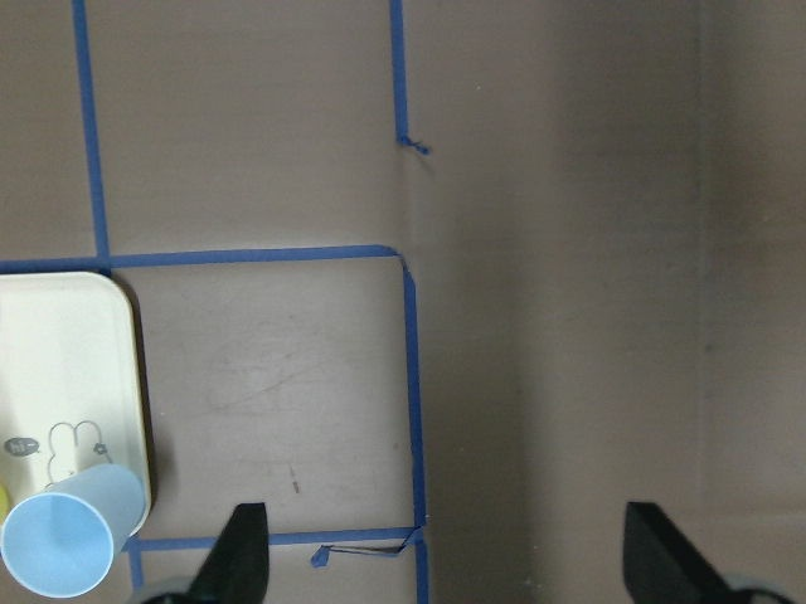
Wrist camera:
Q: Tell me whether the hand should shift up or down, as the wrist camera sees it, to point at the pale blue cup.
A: Direction: down.
